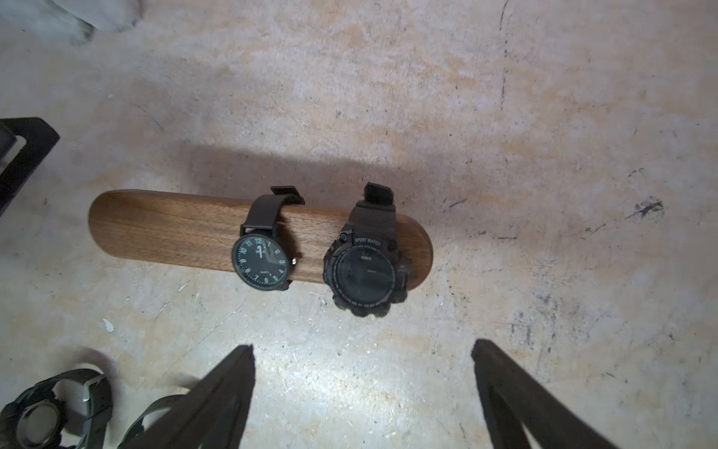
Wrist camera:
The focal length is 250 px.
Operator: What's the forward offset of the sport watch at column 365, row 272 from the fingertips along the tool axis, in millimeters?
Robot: 60
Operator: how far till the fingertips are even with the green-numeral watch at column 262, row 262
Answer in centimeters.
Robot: 7.6
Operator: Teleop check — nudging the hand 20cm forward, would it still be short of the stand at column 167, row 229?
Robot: Nope.
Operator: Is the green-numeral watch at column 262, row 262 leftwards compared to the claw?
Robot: Yep.
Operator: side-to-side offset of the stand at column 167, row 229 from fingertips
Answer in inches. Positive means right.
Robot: -5.6
